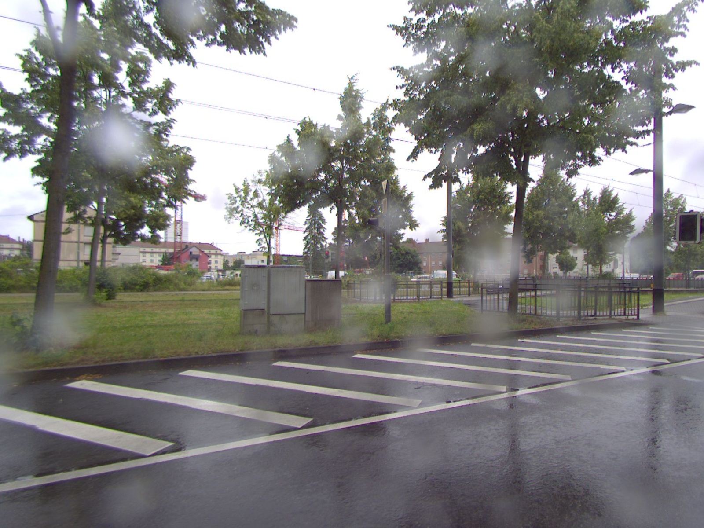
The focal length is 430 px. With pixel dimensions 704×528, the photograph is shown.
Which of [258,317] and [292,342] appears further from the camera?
[258,317]

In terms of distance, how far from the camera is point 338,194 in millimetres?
20024

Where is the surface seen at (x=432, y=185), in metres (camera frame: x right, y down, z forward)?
(1.92, -1.79, 10.20)

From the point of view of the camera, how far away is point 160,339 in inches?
311

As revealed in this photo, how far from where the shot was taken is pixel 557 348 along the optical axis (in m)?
7.74

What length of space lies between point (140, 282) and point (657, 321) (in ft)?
118

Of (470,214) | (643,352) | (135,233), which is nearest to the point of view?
(643,352)

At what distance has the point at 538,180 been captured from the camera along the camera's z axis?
45.6m

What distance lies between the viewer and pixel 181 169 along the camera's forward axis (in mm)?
16563

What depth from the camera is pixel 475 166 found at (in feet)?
28.7

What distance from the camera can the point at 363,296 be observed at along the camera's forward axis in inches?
818

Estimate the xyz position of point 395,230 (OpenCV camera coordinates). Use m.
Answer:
(3.89, -2.86, 38.14)

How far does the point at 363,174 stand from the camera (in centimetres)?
1961

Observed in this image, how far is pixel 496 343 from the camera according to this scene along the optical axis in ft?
26.7

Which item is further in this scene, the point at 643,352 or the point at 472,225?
the point at 472,225

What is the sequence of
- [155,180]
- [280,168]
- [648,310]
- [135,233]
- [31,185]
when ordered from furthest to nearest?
[135,233] → [280,168] → [155,180] → [31,185] → [648,310]

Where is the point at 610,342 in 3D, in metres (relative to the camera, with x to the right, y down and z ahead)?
(5.10, 1.49, 8.28)

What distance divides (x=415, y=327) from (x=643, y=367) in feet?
13.1

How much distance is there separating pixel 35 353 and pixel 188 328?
325 cm

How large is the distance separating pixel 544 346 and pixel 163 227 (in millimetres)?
25549

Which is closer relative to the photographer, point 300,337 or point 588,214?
point 300,337

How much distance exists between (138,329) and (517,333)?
8219 millimetres

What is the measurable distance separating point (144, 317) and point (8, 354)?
5688mm
